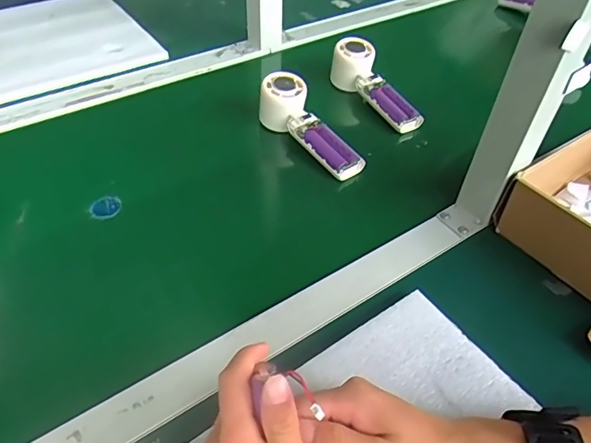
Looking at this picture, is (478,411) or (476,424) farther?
(478,411)

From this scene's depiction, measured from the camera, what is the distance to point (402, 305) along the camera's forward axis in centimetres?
42.4

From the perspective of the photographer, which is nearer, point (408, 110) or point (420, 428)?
point (420, 428)

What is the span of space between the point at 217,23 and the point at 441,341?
659 mm

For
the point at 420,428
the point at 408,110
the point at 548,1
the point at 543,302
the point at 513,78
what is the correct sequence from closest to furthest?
1. the point at 420,428
2. the point at 548,1
3. the point at 513,78
4. the point at 543,302
5. the point at 408,110

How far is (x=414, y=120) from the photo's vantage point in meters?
0.630

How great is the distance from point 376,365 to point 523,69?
0.887ft

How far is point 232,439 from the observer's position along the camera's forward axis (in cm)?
26.7

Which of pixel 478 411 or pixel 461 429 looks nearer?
pixel 461 429

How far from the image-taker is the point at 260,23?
28.54 inches

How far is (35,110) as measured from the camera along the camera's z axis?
62.3 cm

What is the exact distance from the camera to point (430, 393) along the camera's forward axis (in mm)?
373

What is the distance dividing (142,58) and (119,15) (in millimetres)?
139

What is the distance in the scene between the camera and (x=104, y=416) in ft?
1.182

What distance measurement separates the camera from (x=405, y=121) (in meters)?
0.626

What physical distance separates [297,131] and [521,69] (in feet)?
0.862

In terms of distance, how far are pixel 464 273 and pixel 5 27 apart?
779 mm

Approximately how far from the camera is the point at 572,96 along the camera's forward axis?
0.747 metres

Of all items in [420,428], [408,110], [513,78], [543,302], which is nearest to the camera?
[420,428]

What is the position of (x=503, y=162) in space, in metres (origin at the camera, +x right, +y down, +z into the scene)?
(0.199, -0.056, 0.460)

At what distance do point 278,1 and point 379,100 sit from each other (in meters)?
0.220

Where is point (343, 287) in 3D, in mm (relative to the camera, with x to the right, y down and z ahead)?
(45, 63, 457)

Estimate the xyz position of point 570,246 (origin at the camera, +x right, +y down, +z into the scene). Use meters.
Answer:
(0.248, 0.022, 0.435)
